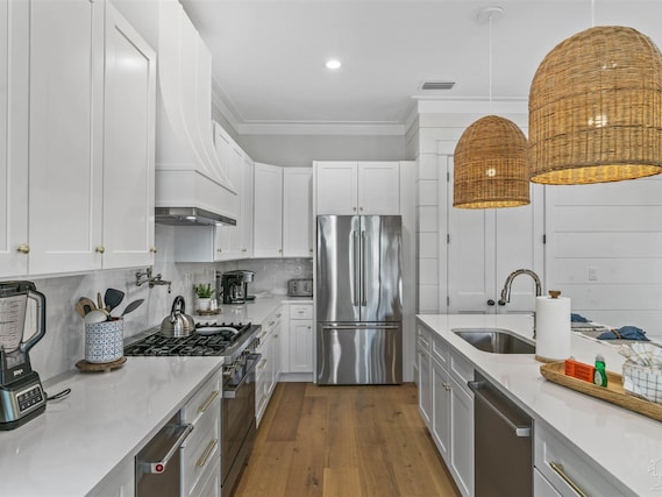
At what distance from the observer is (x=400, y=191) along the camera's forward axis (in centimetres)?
437

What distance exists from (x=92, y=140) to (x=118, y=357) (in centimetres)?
94

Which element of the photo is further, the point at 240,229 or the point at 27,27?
the point at 240,229

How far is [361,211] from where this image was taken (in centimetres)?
438

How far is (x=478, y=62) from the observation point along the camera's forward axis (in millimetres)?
3302

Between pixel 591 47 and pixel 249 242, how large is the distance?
3480 mm

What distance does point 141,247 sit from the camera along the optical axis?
1.85 metres

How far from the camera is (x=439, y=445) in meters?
2.60

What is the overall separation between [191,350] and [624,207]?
4.39 metres

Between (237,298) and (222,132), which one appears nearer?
(222,132)

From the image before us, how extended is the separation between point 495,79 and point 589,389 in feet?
9.88

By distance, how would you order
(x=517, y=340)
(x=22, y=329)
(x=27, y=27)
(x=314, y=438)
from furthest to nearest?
(x=314, y=438), (x=517, y=340), (x=22, y=329), (x=27, y=27)

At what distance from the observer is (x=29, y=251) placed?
113cm

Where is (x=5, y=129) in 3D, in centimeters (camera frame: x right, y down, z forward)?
(-81, -29, 105)

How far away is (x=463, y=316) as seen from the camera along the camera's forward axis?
10.5ft

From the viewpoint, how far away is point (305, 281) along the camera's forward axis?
15.4 feet

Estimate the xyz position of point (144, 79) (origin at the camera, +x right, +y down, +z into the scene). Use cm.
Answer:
(-83, -75, 187)

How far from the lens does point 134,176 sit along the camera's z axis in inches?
69.7

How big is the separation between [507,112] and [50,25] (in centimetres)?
397

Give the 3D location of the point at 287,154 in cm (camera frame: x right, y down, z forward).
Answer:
(-51, -112, 497)

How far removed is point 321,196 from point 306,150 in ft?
2.85

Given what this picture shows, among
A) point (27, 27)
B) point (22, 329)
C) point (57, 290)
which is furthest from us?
point (57, 290)

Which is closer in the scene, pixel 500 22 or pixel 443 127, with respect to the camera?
pixel 500 22
